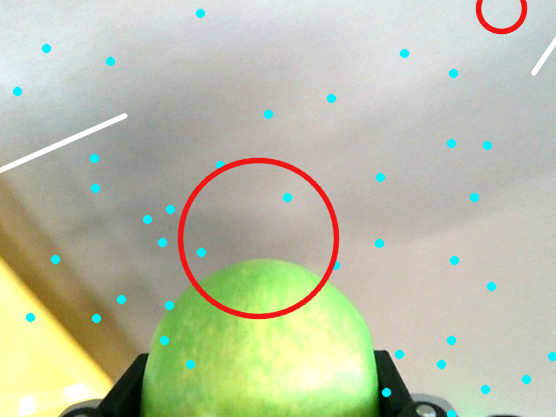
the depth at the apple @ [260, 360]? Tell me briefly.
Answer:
Maybe 10.6 centimeters.
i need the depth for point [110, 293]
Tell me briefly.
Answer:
28.5 centimeters from the camera.
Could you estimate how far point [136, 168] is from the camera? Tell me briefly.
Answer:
Roughly 23.9 centimeters from the viewpoint.
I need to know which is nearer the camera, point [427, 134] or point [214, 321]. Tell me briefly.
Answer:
Closer: point [214, 321]
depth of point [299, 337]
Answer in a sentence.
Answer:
I'd say 11.1 centimeters.
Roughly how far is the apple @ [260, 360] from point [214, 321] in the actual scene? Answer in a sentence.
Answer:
It comes to 1.8 centimeters.
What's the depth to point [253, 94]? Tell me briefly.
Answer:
About 21.9 centimeters from the camera.
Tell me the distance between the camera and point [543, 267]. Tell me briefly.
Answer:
Roughly 28.3 centimeters.
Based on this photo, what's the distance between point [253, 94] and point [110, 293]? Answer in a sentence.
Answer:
That's roughly 17.7 centimeters.
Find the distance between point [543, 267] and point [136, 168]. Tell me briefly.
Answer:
Somewhere around 29.4 centimeters.
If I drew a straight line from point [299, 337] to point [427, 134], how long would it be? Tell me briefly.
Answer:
Best guess: 16.7 centimeters.
